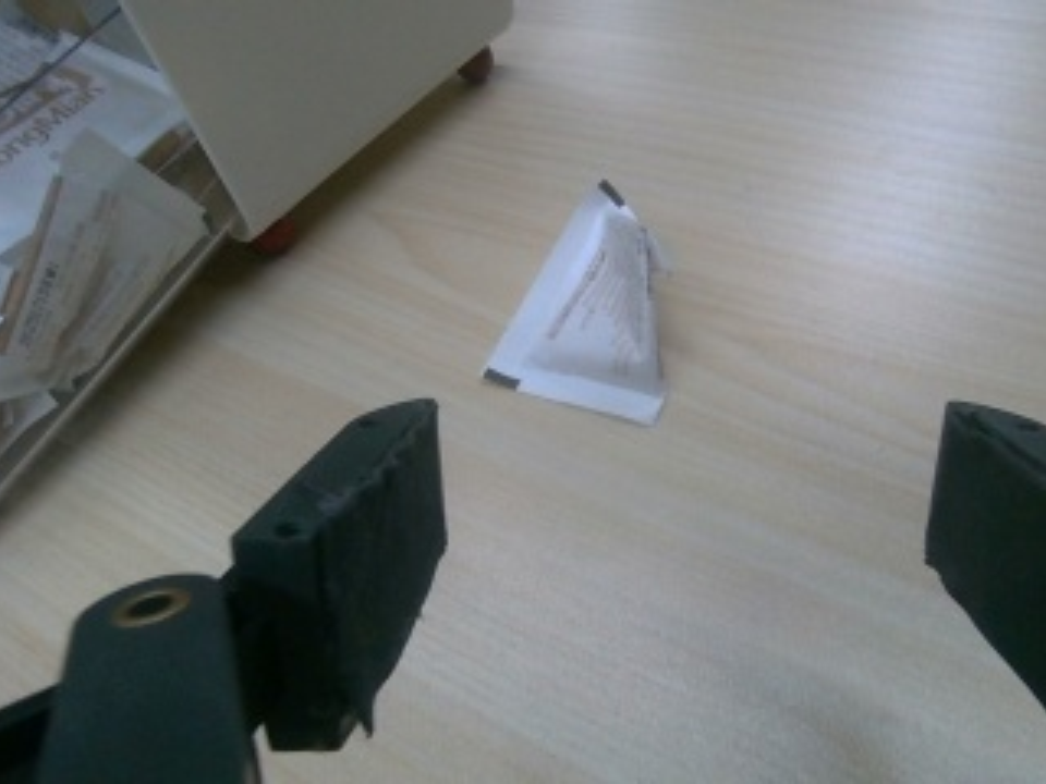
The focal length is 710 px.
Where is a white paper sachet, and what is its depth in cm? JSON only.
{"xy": [576, 354], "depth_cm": 18.7}
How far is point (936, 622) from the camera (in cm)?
14.0
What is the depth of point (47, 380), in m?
0.17
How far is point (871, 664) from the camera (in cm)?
13.6
